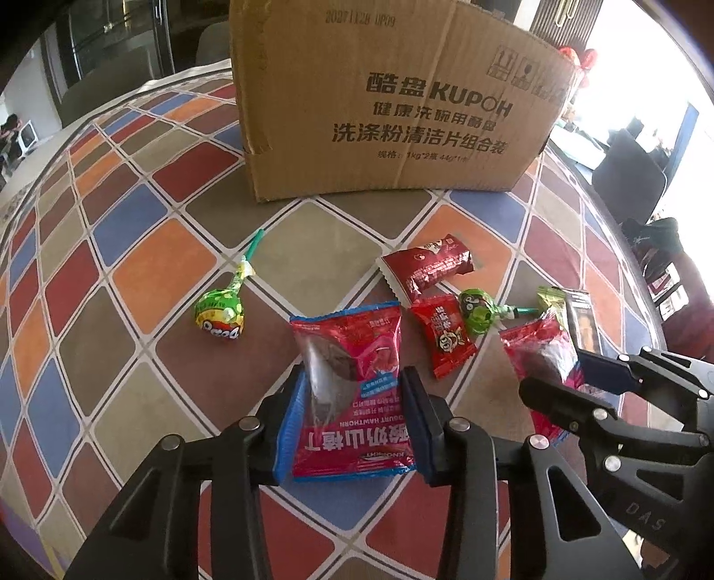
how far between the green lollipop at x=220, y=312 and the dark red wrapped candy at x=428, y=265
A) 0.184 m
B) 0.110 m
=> B)
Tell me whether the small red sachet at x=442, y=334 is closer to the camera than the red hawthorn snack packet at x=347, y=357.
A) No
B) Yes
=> A)
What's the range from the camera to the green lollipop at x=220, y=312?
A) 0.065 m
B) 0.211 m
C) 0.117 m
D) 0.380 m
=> C)
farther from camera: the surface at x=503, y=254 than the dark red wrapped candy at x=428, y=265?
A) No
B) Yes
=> B)
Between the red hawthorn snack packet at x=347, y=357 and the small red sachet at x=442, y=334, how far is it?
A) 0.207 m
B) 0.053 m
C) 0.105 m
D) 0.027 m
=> B)
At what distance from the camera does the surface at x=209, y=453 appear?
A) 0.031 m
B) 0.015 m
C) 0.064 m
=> C)
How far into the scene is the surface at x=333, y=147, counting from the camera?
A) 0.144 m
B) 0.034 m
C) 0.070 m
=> A)
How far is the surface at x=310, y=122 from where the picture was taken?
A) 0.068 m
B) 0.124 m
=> B)
